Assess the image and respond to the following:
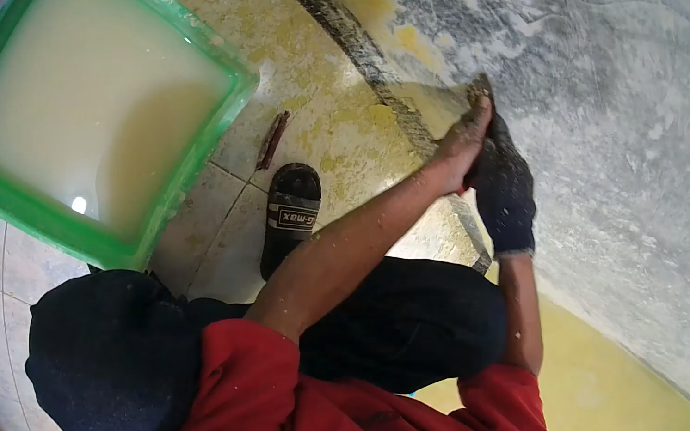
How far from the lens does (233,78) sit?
1.038 ft

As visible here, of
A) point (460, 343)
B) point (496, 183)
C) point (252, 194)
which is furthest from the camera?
point (252, 194)

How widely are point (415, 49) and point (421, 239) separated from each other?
2.202 ft

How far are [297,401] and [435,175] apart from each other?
0.261m

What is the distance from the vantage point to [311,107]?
48.9cm

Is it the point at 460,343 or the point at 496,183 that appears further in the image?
the point at 496,183

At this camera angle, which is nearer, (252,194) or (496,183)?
(496,183)

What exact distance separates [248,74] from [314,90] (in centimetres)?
20.6

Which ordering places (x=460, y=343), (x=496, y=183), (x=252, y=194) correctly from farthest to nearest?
(x=252, y=194)
(x=496, y=183)
(x=460, y=343)

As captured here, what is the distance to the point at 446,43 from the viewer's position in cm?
29.8

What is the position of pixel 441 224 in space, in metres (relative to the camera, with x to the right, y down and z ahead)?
(0.342, 0.030, 0.969)

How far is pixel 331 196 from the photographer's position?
0.606 metres

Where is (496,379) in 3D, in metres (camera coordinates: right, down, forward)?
(0.172, 0.184, 0.249)

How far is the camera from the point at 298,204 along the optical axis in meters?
0.496

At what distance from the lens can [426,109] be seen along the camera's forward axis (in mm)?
495

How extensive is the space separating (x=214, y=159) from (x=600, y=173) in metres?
0.581

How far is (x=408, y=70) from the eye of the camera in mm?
414

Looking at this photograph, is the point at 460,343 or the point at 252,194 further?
the point at 252,194

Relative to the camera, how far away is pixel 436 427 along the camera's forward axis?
18.6 cm

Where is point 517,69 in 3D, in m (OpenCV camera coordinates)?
(0.194, -0.173, 0.251)

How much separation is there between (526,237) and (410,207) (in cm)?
13.0

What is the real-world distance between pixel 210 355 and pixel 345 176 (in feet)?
1.619

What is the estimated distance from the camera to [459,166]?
0.992 feet
